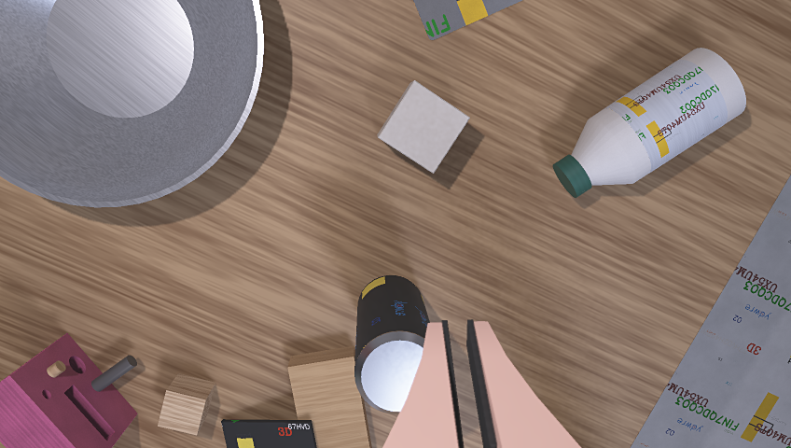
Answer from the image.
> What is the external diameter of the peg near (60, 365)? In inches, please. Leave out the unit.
0.3
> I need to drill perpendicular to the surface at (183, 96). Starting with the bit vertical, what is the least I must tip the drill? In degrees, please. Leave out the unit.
32
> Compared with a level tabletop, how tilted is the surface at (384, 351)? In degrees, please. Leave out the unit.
0
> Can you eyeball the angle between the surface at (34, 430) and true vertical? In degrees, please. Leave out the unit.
90
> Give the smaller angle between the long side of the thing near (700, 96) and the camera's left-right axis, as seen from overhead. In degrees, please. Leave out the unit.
34
